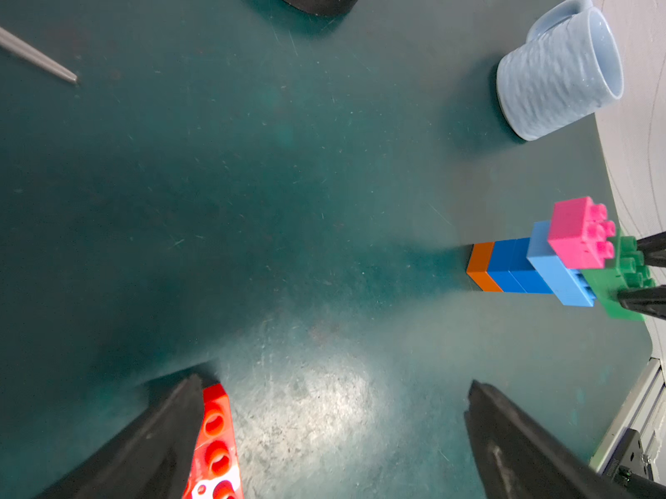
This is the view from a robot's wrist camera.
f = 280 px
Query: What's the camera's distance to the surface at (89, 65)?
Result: about 13.0 centimeters
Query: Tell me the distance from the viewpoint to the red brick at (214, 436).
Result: about 12.3 centimeters
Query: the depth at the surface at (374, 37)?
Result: about 22.5 centimeters
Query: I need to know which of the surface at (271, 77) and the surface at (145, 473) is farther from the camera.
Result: the surface at (271, 77)
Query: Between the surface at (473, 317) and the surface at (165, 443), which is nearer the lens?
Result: the surface at (165, 443)
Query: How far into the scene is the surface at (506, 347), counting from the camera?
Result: about 27.3 centimeters
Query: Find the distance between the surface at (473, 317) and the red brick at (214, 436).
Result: about 22.0 centimeters
